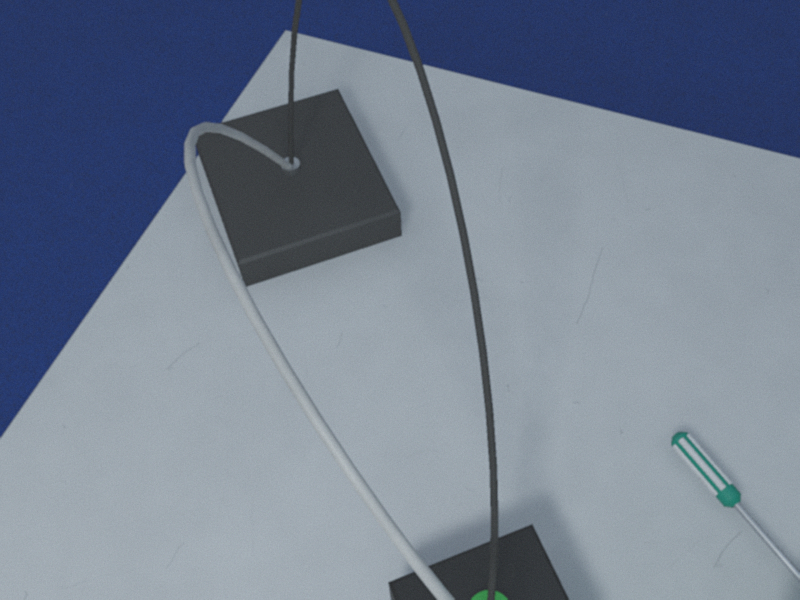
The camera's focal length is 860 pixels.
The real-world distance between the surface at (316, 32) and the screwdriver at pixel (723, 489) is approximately 144.3 cm.
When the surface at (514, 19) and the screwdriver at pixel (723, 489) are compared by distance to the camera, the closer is the screwdriver at pixel (723, 489).
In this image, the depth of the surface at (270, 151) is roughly 56.0 cm.
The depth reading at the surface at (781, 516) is 48.4 cm.
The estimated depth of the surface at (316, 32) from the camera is 172.5 cm.
